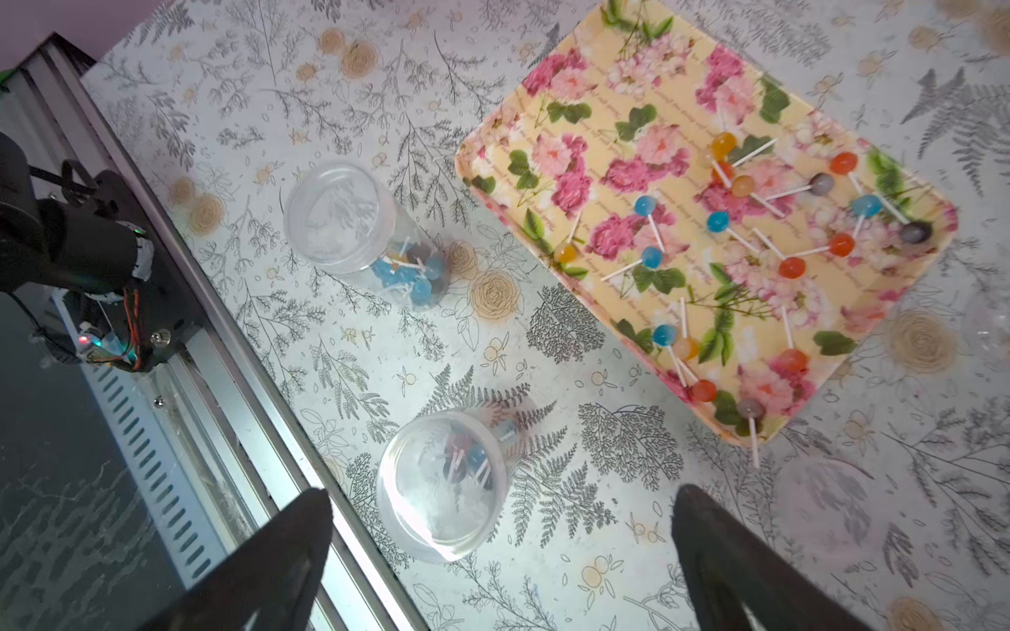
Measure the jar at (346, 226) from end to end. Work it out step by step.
Physical size ≈ 12.0 cm
Edge pixels: (300, 182), (430, 306)
Apparent size = √((430 − 300)² + (306 − 182)²) = 180 px
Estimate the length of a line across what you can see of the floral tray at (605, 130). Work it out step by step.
Physical size ≈ 30.0 cm
Edge pixels: (546, 57), (858, 341)
Apparent size = √((858 − 546)² + (341 − 57)²) = 422 px
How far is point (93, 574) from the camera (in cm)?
28.1
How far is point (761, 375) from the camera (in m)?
0.24
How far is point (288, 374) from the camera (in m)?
0.30
